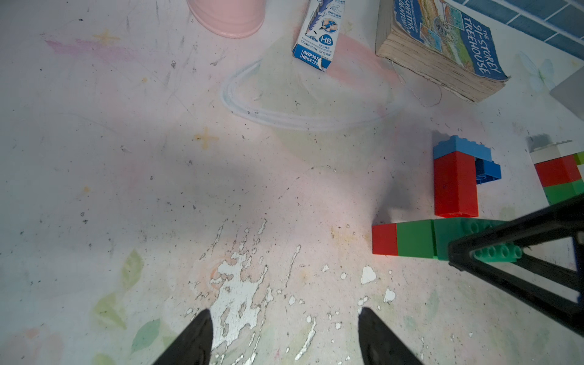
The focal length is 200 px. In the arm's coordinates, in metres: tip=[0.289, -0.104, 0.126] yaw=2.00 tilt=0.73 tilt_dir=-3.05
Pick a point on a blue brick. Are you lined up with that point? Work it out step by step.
Blue brick: pixel (457, 143)
Spot straight below the gripper: (252, 274)
Gap right in the picture ~ 0.259 m
Gap up in the picture ~ 0.147 m
Picture right, in the arm's axes = (cos(yaw), sin(yaw)) = (cos(2.00), sin(2.00)) = (-0.416, 0.909)
Picture up, in the arm's axes = (-sin(yaw), cos(yaw)) = (-0.909, -0.416)
Move = gap right * picture right + gap up * picture up = 0.259 * (-0.416, 0.909) + 0.147 * (-0.909, -0.416) = (-0.241, 0.174) m
New position = tip + move = (0.289, -0.104) + (-0.241, 0.174) = (0.048, 0.070) m
Length of the move = sqrt((-0.241)**2 + 0.174**2) = 0.297 m
Lined up (within 0.02 m)? 0.297 >= 0.02, so no
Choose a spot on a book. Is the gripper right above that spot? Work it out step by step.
Book: pixel (430, 38)
Spot straight below the gripper: (252, 274)
Gap right in the picture ~ 0.237 m
Gap up in the picture ~ 0.291 m
Picture right, in the arm's axes = (cos(yaw), sin(yaw)) = (cos(2.00), sin(2.00)) = (-0.416, 0.909)
Picture up, in the arm's axes = (-sin(yaw), cos(yaw)) = (-0.909, -0.416)
Move = gap right * picture right + gap up * picture up = 0.237 * (-0.416, 0.909) + 0.291 * (-0.909, -0.416) = (-0.363, 0.094) m
New position = tip + move = (0.289, -0.104) + (-0.363, 0.094) = (-0.074, -0.010) m
Length of the move = sqrt((-0.363)**2 + 0.094**2) = 0.375 m
Lined up (within 0.02 m)? 0.375 >= 0.02, so no
